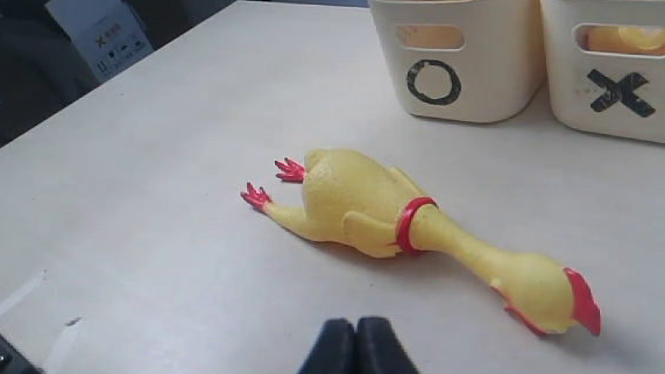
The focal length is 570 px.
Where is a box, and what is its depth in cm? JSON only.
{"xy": [103, 27], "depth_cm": 165.2}
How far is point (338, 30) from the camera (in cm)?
90.5
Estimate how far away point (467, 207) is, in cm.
52.5
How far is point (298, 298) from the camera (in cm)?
49.3
